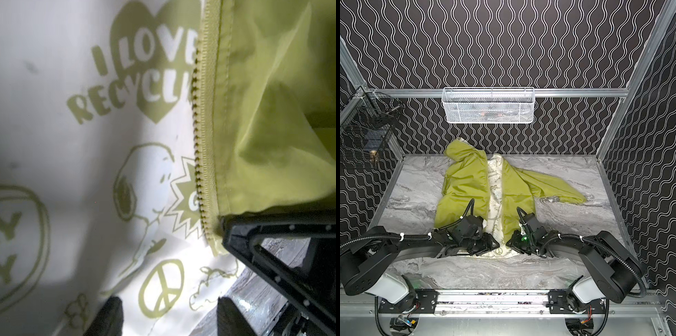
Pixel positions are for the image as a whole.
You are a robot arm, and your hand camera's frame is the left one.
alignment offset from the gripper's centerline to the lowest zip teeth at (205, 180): right 18 millimeters / up 34 millimeters
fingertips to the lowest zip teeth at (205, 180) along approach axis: 40 millimeters
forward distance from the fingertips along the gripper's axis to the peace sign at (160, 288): 19 millimeters
